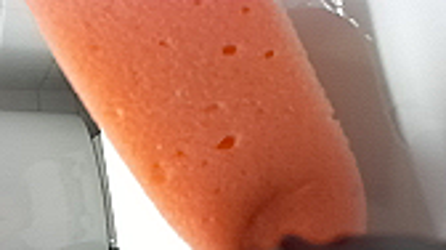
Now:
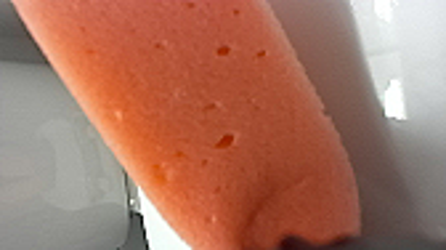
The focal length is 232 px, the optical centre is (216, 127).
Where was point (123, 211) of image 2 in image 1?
[104, 248]
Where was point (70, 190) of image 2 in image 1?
[52, 229]
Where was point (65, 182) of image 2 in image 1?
[47, 221]
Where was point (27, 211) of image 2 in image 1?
out of view
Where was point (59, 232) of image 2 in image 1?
out of view
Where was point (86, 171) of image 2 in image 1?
[68, 210]
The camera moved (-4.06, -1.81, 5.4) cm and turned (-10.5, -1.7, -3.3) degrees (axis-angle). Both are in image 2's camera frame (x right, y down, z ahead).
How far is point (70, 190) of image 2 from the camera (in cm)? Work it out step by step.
Same point in image 1: (52, 229)
Lens distortion: small
Corrected for the turn = (52, 229) rotated by (10.5, 1.7, 3.3) degrees = (67, 172)
Disparity in y = 172 - 190 = -18 px
Pixels from centre = 172 - 127 = 45 px
Depth = (focal length * move down - pixels from centre * move ahead) / disparity = (232 * (-1.81) - 45 * 5.4) / (-18) = (-419.92 - 243) / (-18) = -662.92 / (-18) = 36.8 cm
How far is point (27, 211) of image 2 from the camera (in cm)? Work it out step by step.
Same point in image 1: out of view, so can't triangulate
Depth: about 33.6 cm
